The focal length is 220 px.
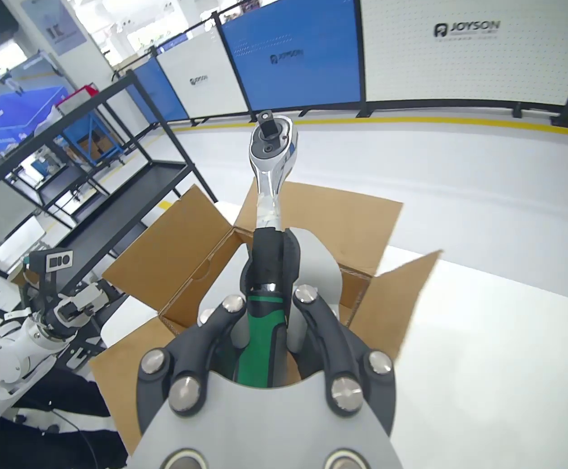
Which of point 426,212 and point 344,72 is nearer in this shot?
point 426,212

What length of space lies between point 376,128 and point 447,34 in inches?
30.18

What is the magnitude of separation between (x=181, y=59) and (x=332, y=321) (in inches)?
150.64

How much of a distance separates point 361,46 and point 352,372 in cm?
238.9

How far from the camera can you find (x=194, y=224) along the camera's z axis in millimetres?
416

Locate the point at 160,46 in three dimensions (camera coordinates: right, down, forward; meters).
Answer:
(-1.715, -2.585, 2.832)

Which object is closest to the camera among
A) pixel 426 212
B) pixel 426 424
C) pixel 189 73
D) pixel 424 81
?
pixel 426 424

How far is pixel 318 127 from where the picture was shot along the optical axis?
2.333 m

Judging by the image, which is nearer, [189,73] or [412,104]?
[412,104]

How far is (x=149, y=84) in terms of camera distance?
11.331 ft

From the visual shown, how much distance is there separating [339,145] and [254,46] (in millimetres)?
1396

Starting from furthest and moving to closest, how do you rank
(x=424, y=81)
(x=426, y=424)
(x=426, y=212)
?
(x=424, y=81) > (x=426, y=212) > (x=426, y=424)

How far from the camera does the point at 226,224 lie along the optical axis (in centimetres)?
47.0

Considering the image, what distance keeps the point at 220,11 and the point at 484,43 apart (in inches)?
91.49

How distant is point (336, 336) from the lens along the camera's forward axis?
0.076m

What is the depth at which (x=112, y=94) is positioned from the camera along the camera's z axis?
64.1 centimetres

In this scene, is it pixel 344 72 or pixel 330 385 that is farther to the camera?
pixel 344 72

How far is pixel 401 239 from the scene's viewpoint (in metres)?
1.259

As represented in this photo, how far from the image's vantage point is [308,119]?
8.270 ft

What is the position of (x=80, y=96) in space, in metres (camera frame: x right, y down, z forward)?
(-0.642, -0.432, 0.626)

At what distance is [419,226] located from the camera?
4.180 feet

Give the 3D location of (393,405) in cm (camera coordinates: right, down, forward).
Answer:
(3.3, 5.2, 6.6)

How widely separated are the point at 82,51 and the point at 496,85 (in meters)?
5.101
